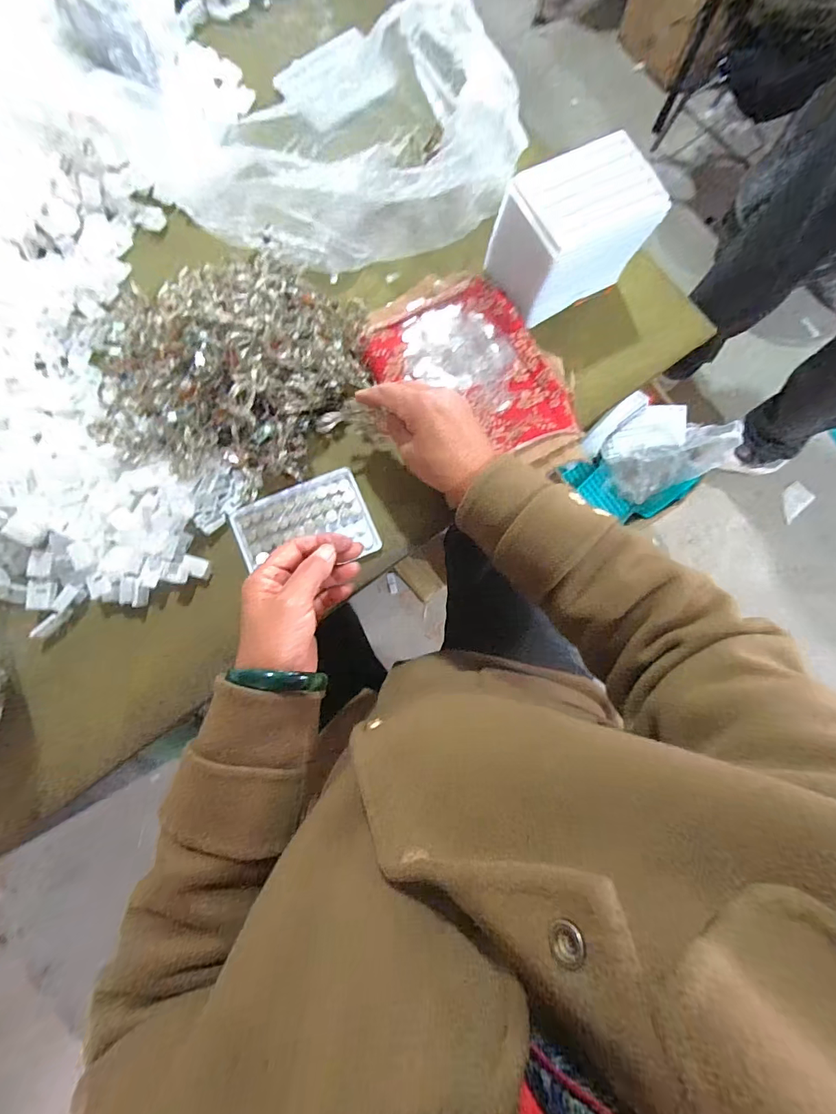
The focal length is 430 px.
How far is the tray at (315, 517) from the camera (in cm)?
42.9
